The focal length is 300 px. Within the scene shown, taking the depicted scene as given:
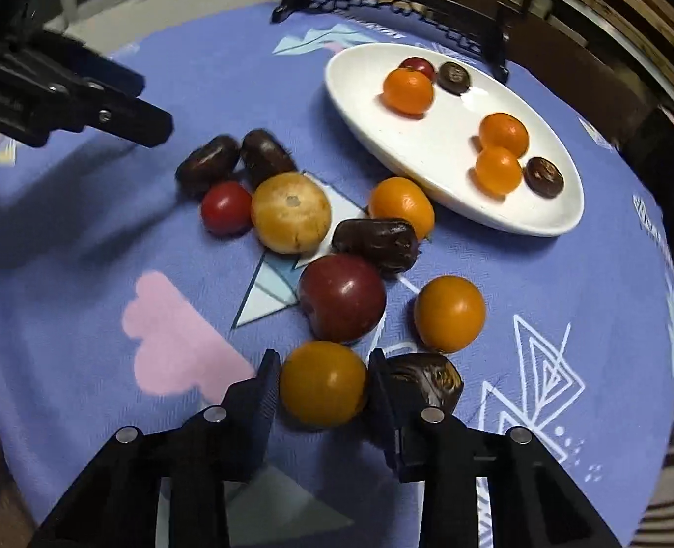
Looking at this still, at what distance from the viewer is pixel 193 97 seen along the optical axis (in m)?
0.221

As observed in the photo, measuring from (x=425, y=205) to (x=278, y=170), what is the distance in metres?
0.081

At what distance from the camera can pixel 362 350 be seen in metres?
0.145

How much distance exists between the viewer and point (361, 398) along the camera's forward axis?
11.1 centimetres

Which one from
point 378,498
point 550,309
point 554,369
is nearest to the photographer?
point 378,498

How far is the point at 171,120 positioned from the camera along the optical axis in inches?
4.32

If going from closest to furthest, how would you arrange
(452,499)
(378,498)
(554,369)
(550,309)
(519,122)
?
(452,499) → (378,498) → (554,369) → (550,309) → (519,122)

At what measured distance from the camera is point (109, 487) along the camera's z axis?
0.044 meters

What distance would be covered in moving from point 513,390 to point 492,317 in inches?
1.83

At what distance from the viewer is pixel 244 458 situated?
6.3 cm

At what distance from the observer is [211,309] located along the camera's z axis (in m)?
0.141

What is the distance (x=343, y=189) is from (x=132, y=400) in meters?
0.172

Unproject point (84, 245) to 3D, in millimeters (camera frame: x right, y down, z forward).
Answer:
(-160, -20, 142)

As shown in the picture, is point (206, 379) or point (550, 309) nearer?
point (206, 379)

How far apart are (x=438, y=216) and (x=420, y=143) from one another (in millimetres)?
68

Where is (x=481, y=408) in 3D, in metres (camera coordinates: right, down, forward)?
(0.079, 0.072, 0.138)

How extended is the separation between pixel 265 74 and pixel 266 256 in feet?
0.703

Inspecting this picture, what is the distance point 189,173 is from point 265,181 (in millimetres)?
45

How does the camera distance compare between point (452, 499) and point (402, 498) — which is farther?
point (402, 498)

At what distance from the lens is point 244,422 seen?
0.075 metres

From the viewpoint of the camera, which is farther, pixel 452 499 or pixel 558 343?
pixel 558 343

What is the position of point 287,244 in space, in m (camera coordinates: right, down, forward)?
(-0.024, -0.014, 0.144)

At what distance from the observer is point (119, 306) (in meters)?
0.131
